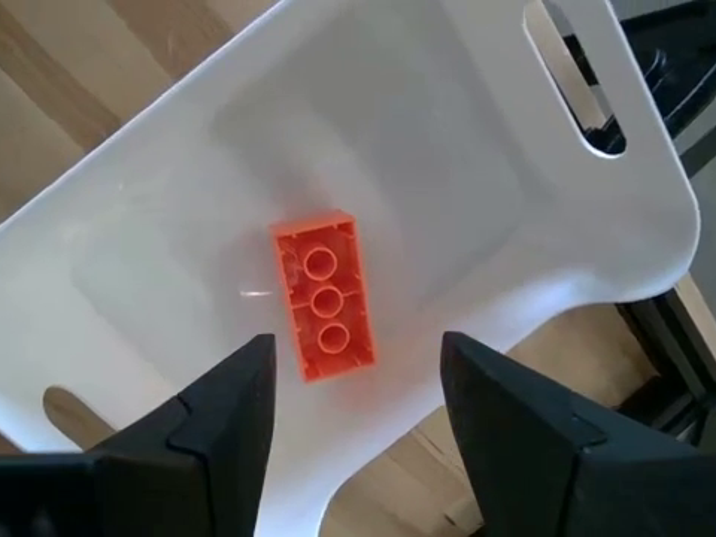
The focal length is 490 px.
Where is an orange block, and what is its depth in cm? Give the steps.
Location: (316, 240)
Edges: (311, 218), (342, 372)
Size in the image = √((342 − 311)² + (372 − 218)²) = 157 px
Actual size ≈ 6.6 cm
Depth = focal length × actual size / size in the image = 490 × 6.6 / 157 = 20.6 cm
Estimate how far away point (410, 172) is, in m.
0.209
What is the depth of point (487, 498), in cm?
8.4
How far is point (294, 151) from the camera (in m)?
0.198
